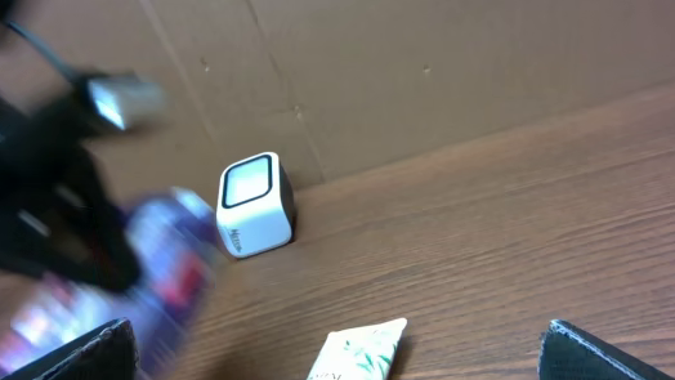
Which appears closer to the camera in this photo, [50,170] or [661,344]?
[50,170]

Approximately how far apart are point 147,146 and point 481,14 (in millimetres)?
547

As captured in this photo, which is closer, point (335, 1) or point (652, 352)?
point (652, 352)

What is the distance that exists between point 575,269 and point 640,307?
0.179 feet

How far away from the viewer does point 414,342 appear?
1.079 feet

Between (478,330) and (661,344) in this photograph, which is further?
(478,330)

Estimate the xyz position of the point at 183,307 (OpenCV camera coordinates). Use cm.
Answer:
(-9.5, 7.3, 25.8)

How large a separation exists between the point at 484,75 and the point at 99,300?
1.733ft

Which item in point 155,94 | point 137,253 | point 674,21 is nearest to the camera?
point 137,253

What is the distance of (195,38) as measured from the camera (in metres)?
0.60

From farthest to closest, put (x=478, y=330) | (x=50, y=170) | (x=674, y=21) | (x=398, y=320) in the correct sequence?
(x=674, y=21) > (x=398, y=320) > (x=478, y=330) > (x=50, y=170)

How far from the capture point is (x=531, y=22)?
0.54 metres

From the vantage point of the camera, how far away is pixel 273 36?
586mm

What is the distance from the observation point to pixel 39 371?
2.67 inches

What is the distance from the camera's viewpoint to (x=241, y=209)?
1.732 feet

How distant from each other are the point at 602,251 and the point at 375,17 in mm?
394

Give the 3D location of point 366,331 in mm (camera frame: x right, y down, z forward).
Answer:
(23, 112, 330)

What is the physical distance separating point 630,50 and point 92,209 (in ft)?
2.08

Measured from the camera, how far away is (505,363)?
285 millimetres

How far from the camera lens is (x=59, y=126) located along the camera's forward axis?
19.8 cm

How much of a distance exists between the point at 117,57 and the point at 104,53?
0.02 m

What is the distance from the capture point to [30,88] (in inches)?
26.33

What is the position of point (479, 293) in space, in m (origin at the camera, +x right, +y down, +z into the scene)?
(0.119, 0.086, 0.349)
